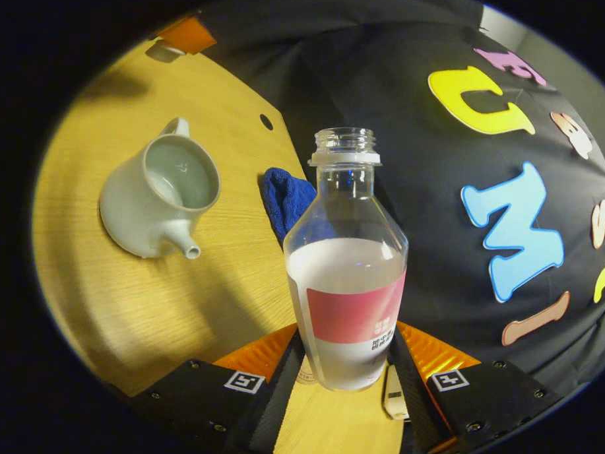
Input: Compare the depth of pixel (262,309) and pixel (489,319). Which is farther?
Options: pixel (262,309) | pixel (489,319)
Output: pixel (489,319)
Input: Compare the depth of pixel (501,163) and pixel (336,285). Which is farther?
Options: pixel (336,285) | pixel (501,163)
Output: pixel (501,163)
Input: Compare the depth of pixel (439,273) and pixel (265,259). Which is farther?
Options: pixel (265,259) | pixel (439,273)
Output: pixel (439,273)
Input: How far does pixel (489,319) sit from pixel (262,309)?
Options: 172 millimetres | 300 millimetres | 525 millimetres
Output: 525 millimetres
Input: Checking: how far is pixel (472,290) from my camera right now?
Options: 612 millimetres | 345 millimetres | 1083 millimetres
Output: 345 millimetres
